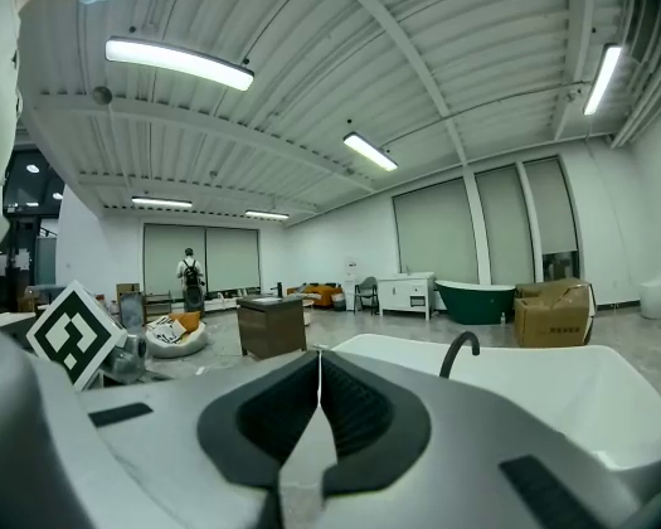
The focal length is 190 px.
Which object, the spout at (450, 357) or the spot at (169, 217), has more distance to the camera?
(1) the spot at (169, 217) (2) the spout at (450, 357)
1
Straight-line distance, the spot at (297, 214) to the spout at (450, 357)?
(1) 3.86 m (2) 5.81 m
2
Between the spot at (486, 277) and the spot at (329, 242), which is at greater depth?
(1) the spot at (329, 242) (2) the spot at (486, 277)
1
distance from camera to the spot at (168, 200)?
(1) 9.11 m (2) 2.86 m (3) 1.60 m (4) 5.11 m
2
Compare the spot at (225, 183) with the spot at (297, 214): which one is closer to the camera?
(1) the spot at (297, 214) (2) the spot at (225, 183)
2
